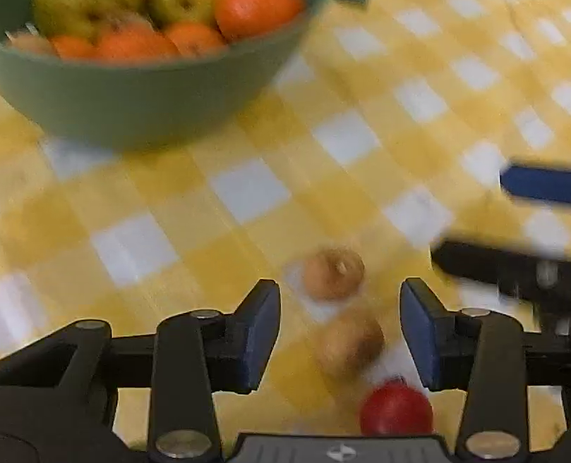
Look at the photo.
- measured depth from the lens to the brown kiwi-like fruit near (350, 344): 8.6 inches
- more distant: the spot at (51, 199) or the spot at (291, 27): the spot at (51, 199)
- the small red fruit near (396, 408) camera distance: 7.3 inches
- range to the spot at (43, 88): 6.9 inches
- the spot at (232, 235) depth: 9.2 inches
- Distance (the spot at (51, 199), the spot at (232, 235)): 3.3 inches
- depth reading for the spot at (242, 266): 9.0 inches
